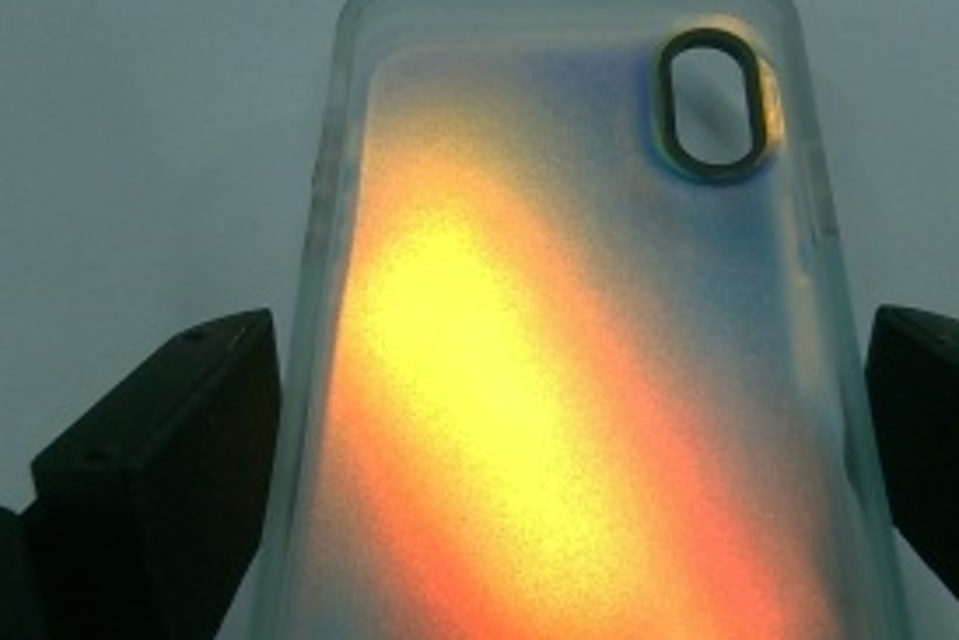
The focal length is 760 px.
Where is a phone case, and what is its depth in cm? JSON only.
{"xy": [575, 606], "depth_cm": 7.5}
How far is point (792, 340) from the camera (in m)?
0.088
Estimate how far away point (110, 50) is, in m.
0.158
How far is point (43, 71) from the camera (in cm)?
15.7
